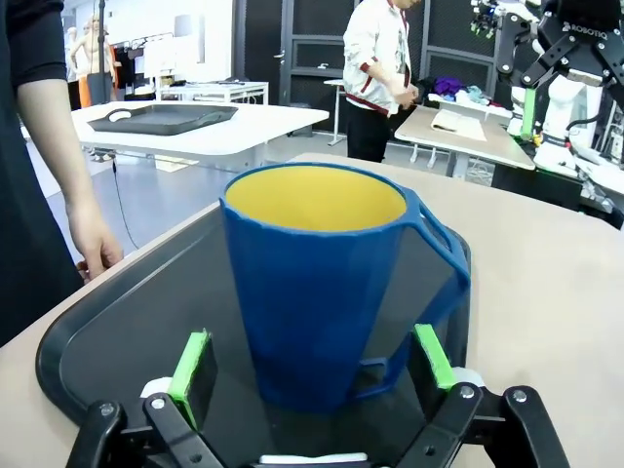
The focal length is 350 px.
Which is further into the scene, the spot at pixel [368, 370] or the dark blue mug @ [331, 283]?
(a) the dark blue mug @ [331, 283]
(b) the spot at pixel [368, 370]

b

The spot at pixel [561, 17] and the spot at pixel [231, 164]: how much farther off is the second one?
(a) 135cm
(b) 61cm

b

Say which is more distant from the camera: the spot at pixel [581, 28] or the spot at pixel [591, 240].
(a) the spot at pixel [591, 240]
(b) the spot at pixel [581, 28]

a

